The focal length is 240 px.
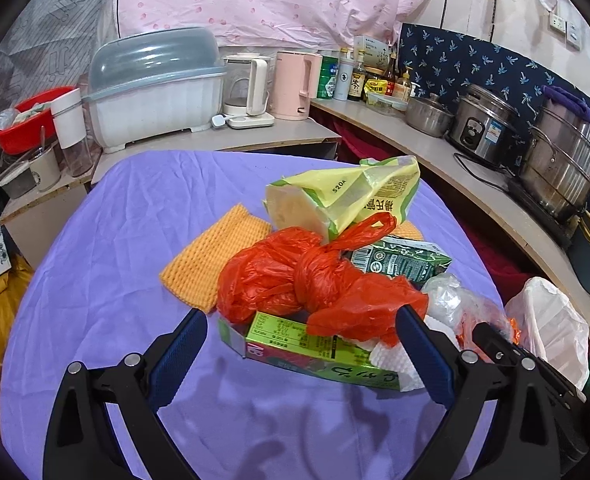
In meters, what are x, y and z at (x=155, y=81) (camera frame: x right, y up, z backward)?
(-0.330, 0.370, -0.402)

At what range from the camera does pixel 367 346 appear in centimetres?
15.3

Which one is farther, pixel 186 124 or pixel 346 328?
pixel 186 124

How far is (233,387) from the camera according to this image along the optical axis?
0.520ft

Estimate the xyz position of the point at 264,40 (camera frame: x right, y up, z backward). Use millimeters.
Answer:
(-116, 717, -640)

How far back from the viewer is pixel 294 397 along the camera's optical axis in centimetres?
16.0

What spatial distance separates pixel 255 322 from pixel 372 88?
1063 millimetres

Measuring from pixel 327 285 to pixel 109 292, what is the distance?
0.220m

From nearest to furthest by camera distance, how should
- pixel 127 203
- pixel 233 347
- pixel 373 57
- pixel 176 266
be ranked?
pixel 233 347, pixel 176 266, pixel 127 203, pixel 373 57

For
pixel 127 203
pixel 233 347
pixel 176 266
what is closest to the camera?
pixel 233 347

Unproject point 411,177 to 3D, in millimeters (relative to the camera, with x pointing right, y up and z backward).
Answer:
(115, 62, -213)

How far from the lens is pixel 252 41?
0.622 meters

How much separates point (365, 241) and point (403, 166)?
87 mm

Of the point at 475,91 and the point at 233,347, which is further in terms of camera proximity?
the point at 475,91

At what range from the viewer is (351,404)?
15.9 centimetres

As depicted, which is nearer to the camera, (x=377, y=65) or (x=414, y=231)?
(x=414, y=231)

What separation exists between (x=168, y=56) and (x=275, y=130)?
385 millimetres

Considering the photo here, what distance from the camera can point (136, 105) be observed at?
418mm

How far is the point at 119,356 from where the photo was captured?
151 mm

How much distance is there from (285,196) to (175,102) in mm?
508

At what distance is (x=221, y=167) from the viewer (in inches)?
15.18

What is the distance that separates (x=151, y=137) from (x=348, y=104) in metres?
0.724

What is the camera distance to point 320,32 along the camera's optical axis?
70.7 centimetres
